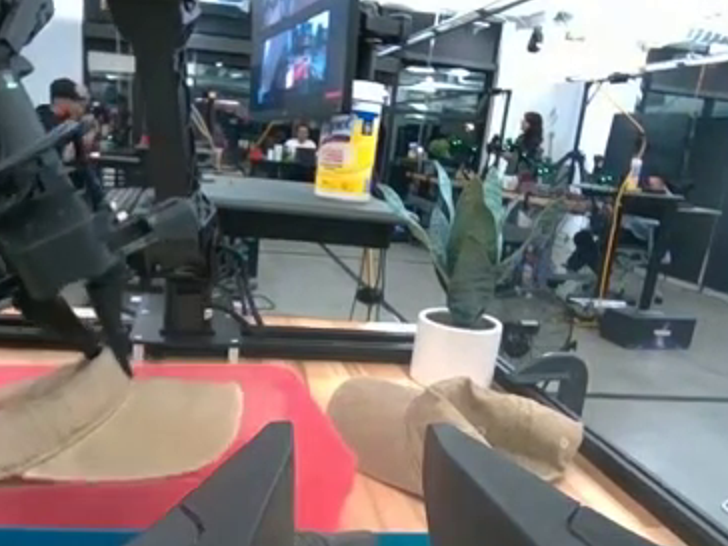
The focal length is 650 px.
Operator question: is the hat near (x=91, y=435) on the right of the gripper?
No
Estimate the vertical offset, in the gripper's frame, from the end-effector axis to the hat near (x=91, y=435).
Down 14.1 cm
